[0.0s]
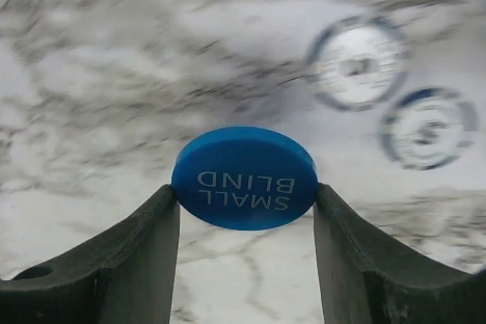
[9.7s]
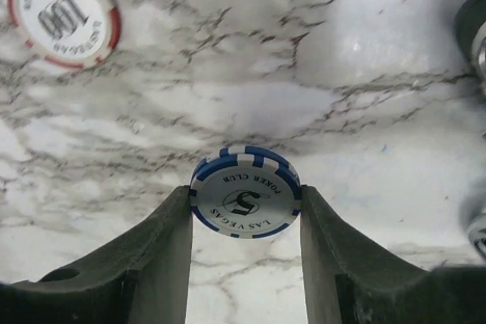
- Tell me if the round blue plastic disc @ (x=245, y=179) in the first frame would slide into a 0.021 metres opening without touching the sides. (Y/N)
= N
